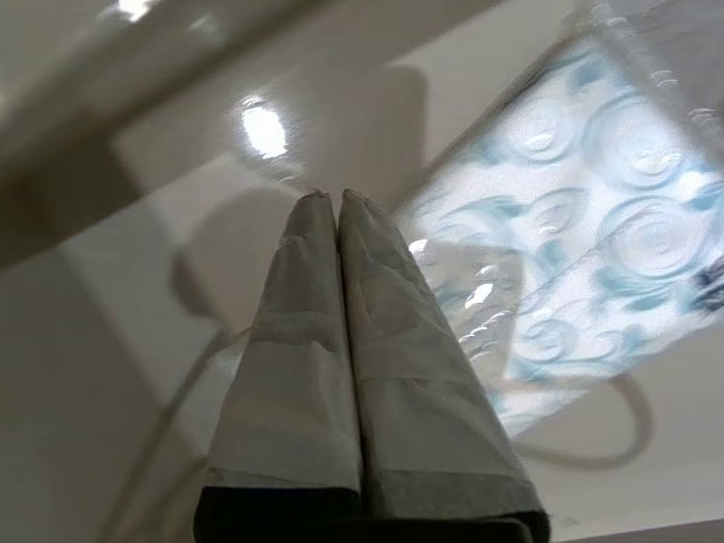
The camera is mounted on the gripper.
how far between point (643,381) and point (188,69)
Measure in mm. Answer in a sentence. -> My estimate is 220 millimetres.
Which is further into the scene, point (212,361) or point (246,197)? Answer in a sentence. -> I think point (212,361).
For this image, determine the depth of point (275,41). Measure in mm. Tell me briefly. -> Close to 248 millimetres.
